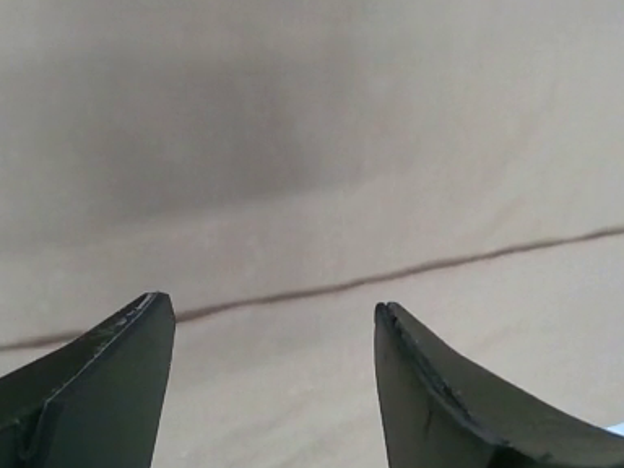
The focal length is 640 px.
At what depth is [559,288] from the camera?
255 millimetres

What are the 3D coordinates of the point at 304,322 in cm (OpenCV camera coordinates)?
(-0.3, 3.0, 22.0)

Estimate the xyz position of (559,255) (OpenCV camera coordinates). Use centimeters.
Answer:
(9.4, 0.8, 24.6)

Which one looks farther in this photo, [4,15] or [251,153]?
[251,153]

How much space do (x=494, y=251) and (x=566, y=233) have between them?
0.099ft

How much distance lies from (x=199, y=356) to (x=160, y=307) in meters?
0.076

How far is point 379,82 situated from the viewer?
0.609ft

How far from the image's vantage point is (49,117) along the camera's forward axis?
16.0 centimetres

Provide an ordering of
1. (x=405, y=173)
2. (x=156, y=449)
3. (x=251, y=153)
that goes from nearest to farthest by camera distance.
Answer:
(x=251, y=153), (x=405, y=173), (x=156, y=449)

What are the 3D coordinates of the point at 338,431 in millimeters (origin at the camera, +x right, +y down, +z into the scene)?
(10, 78, 253)

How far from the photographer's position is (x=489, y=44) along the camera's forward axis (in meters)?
0.191

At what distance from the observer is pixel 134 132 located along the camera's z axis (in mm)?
169

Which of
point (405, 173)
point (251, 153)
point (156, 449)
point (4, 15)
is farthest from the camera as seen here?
point (156, 449)

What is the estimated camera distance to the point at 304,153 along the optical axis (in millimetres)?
189

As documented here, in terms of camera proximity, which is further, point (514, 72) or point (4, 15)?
point (514, 72)

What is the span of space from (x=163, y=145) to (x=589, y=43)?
13.6cm

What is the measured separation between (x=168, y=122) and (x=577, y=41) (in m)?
0.128

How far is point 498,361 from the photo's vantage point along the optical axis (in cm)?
26.4

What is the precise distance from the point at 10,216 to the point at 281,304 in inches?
3.47

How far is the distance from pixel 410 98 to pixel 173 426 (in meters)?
0.137

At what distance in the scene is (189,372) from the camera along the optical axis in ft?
0.702

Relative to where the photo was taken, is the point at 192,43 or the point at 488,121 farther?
the point at 488,121

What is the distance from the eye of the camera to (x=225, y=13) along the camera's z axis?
0.162 meters
